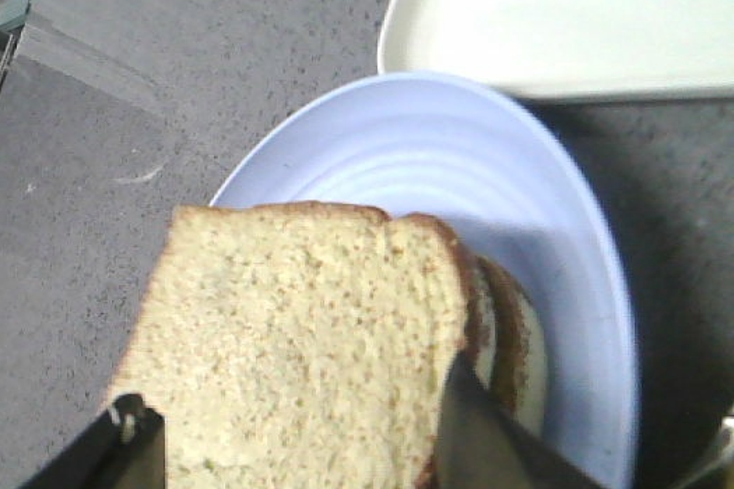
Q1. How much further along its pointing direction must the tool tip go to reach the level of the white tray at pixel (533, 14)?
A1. 149 mm.

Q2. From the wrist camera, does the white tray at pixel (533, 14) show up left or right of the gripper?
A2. Right.

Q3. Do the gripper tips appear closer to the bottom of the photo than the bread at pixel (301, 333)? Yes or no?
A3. Yes.

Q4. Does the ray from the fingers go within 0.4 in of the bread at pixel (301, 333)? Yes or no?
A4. No.

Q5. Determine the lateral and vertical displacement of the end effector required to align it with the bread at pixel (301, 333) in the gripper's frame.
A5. Right 2 mm and down 21 mm.

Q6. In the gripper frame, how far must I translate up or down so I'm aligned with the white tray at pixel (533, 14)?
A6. Up 63 mm.

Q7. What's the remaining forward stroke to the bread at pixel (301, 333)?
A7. 79 mm.

